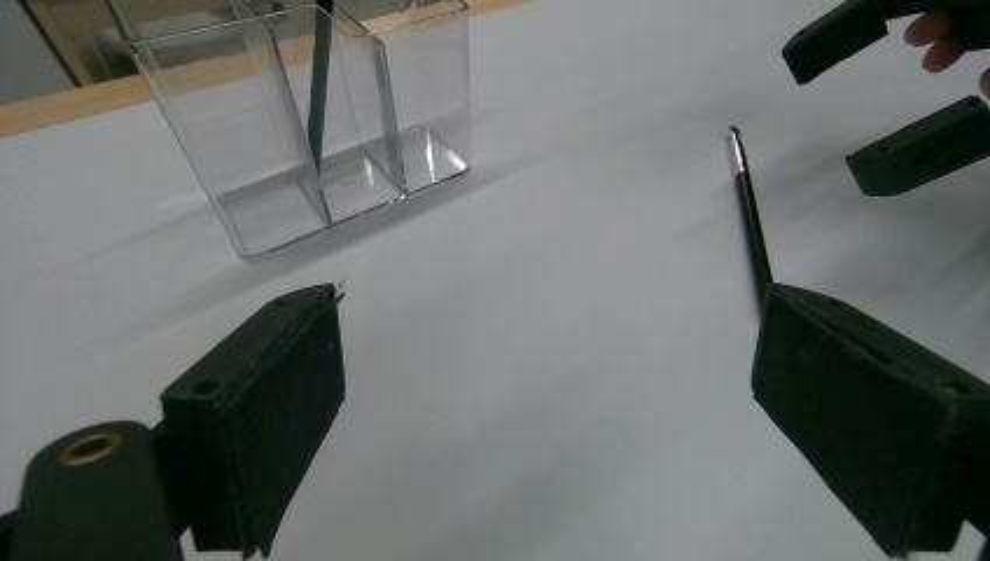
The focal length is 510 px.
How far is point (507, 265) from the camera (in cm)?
23.5
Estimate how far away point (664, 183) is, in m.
0.276
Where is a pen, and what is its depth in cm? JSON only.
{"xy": [743, 181], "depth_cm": 26.9}
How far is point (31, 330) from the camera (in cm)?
20.9
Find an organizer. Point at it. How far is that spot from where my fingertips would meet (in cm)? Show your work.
Where the fingertips would meet: at (539, 313), depth ≈ 11.4 cm
Organizer: at (314, 99), depth ≈ 20.2 cm
Ahead = object depth - fingertip depth = 20.2 - 11.4 = 8.8 cm
Right of the fingertips ≈ -8.2 cm
Down from the fingertips ≈ -8.0 cm
Distance = sqrt(ahead^2 + right^2 + down^2) = sqrt(8.8^2 + (-8.2)^2 + (-8.0)^2) = 14.4 cm
